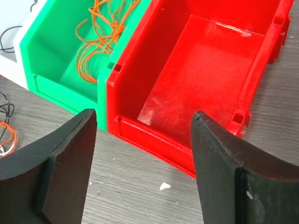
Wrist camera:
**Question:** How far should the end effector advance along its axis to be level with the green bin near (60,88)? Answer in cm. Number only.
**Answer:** 12

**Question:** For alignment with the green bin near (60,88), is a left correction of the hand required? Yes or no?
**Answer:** yes

